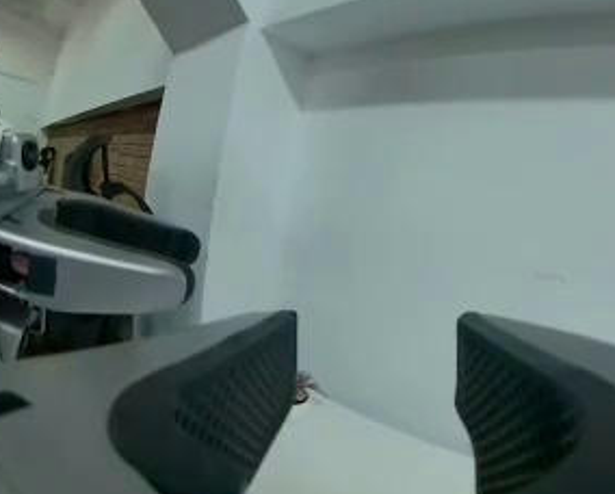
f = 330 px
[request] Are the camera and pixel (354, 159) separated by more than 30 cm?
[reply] yes
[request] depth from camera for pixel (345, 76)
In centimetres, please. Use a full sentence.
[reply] The camera is separated from pixel (345, 76) by 66.8 cm.
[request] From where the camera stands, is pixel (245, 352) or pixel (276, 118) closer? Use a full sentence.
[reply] Of pixel (276, 118) and pixel (245, 352), the one nearer the lens is pixel (245, 352).
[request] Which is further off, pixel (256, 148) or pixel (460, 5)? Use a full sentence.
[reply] Of pixel (256, 148) and pixel (460, 5), the one with the larger depth is pixel (256, 148).
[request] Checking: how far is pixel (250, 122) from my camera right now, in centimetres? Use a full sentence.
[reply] Pixel (250, 122) has a depth from the camera of 67.6 cm.
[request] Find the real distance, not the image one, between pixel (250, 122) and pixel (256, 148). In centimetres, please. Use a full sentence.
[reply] The distance of pixel (250, 122) from pixel (256, 148) is about 5.9 cm.
